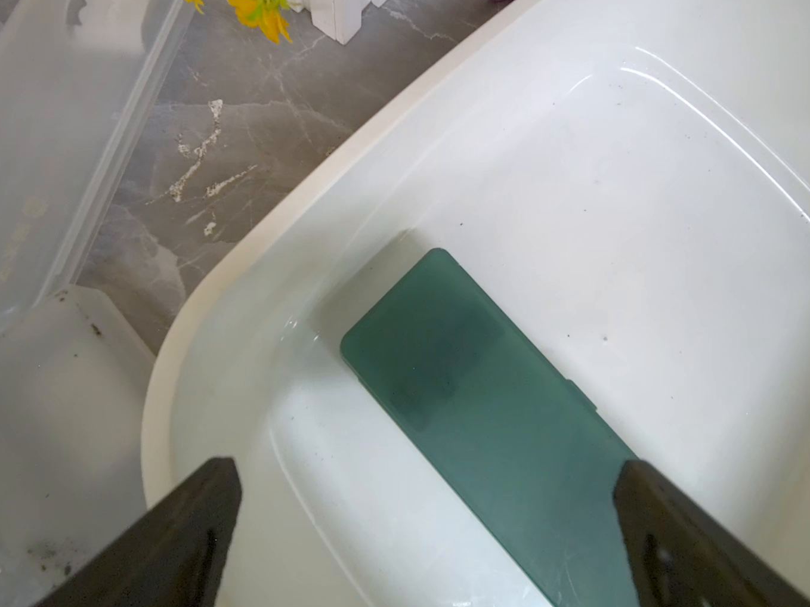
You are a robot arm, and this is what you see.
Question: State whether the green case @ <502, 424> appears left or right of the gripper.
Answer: Confirmed: right.

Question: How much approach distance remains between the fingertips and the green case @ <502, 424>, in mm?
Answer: Estimated 69mm.

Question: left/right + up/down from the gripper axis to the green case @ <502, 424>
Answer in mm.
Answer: Move 38mm right and 59mm down.

